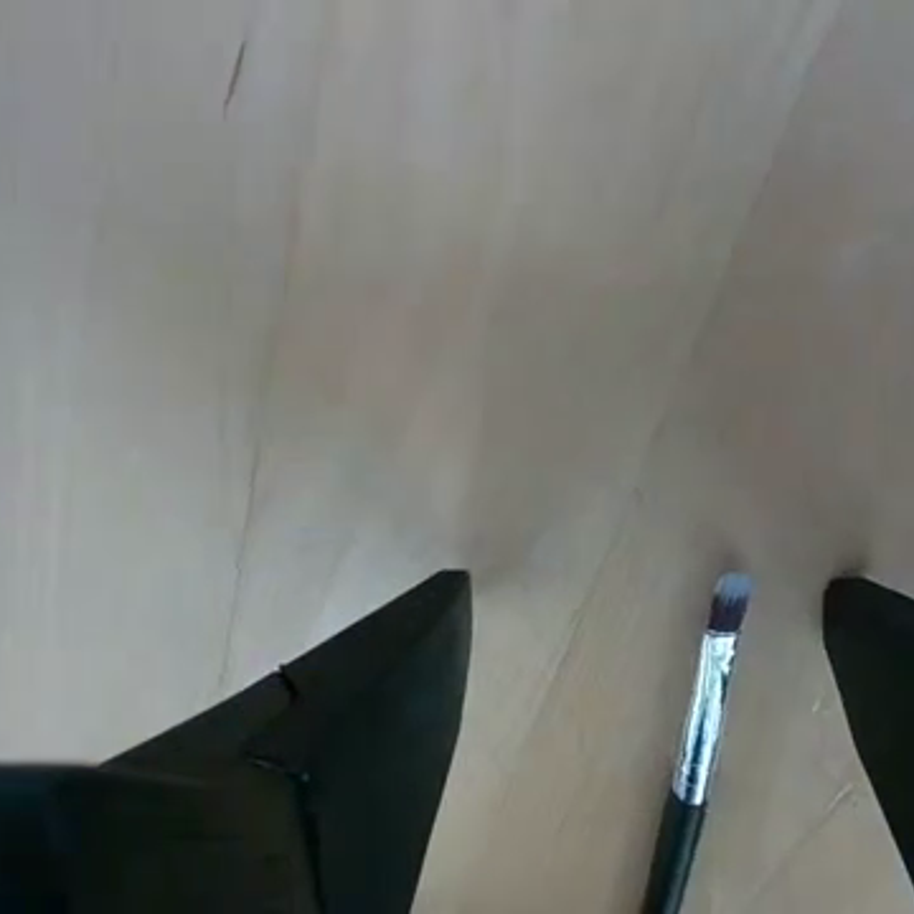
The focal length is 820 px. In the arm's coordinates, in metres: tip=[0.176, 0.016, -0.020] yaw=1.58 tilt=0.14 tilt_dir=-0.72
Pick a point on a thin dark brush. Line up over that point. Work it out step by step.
Thin dark brush: at (702, 724)
Spot straight below the gripper: (652, 608)
Offset right in the picture: about 0.007 m
Offset up in the picture: about -0.017 m
Picture right, in the arm's axes = (cos(yaw), sin(yaw)) = (cos(1.58), sin(1.58)) = (-0.009, 1.000)
Picture up, in the arm's axes = (-sin(yaw), cos(yaw)) = (-1.000, -0.009)
Move = offset right * picture right + offset up * picture up = 0.007 * (-0.009, 1.000) + (-0.017) * (-1.000, -0.009) = (0.017, 0.007) m
Goal = tip + move = (0.176, 0.016) + (0.017, 0.007) = (0.193, 0.023) m
Distance to move = sqrt(0.017^2 + 0.007^2) = 0.018 m
Lined up before moving (within 0.02 m)? 0.018 < 0.02, so yes
